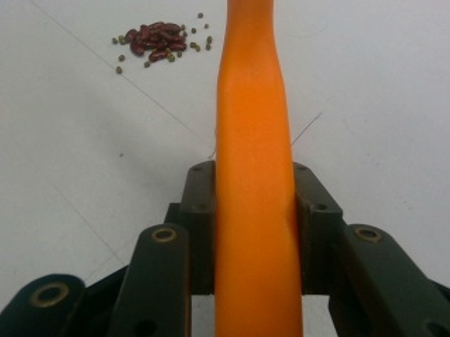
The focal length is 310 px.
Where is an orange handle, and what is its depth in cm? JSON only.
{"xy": [258, 279], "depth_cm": 7.6}
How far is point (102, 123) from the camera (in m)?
0.221
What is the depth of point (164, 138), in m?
0.216
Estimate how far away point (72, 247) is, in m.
0.178
